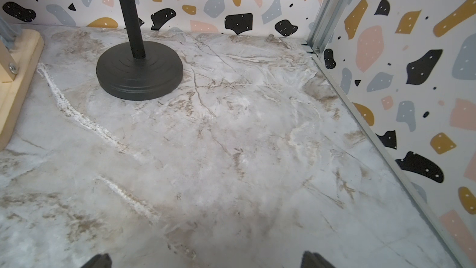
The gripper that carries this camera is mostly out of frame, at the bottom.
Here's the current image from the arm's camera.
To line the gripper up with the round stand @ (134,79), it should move 3 inches to the left and 2 inches up.
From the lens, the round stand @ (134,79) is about 9 inches away.
